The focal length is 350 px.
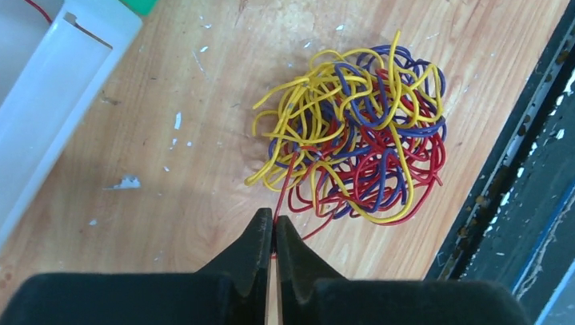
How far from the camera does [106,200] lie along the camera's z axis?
176mm

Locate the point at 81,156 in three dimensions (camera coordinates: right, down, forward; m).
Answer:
(-0.102, -0.003, 0.167)

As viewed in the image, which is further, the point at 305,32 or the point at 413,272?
the point at 413,272

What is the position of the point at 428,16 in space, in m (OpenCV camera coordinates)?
(0.082, -0.085, 0.207)

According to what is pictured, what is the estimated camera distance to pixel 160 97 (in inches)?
6.75

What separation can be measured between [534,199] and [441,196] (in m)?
0.096

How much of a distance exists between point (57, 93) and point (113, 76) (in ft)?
0.136

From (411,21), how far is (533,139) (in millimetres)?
146

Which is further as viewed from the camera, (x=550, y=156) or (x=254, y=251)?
(x=550, y=156)

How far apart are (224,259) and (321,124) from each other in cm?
9.2

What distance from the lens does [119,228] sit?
0.182 meters

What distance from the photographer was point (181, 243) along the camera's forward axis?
0.196 meters

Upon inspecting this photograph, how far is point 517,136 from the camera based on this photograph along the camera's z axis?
10.33 inches

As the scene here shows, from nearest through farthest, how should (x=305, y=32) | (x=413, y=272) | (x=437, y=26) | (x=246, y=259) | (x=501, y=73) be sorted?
(x=246, y=259), (x=305, y=32), (x=437, y=26), (x=501, y=73), (x=413, y=272)

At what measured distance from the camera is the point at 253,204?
20.4 cm

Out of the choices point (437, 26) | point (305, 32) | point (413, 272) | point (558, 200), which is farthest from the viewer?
point (558, 200)

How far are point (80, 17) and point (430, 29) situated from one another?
0.604ft

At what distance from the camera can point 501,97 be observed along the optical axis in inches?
9.54

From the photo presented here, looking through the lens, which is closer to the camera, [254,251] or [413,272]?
[254,251]

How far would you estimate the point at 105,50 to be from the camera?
0.128m

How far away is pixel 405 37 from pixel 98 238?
20.6 centimetres

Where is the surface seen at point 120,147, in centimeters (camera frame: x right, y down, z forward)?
(-8.5, -0.8, 17.1)

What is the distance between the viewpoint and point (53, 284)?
0.033 meters
